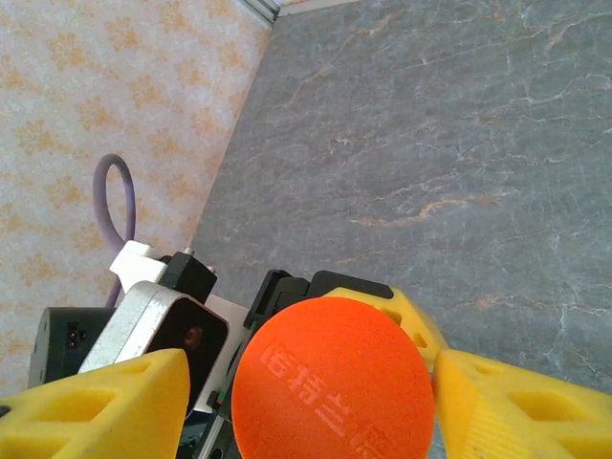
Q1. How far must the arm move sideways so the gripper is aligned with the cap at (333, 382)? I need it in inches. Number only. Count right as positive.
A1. 0.2

